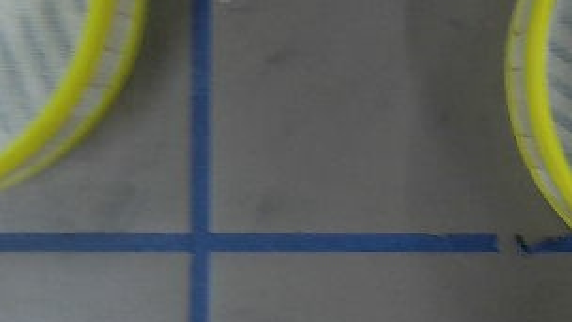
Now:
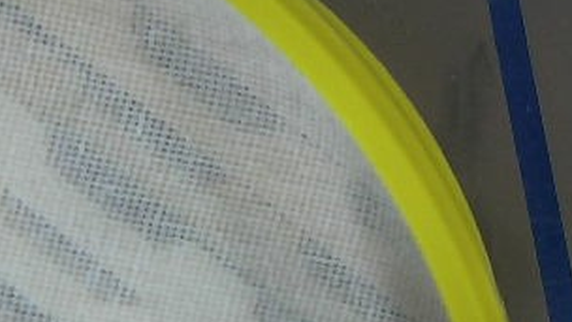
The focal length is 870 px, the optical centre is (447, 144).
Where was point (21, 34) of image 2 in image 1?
out of view
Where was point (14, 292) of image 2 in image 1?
out of view
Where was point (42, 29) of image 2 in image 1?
out of view
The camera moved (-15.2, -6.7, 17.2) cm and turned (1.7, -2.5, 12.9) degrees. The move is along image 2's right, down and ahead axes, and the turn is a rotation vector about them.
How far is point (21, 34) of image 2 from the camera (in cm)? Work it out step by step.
Same point in image 1: out of view, so can't triangulate
Estimated depth ≈ 16.7 cm
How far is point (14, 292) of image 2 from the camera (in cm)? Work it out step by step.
Same point in image 1: out of view, so can't triangulate
Estimated depth ≈ 17.5 cm
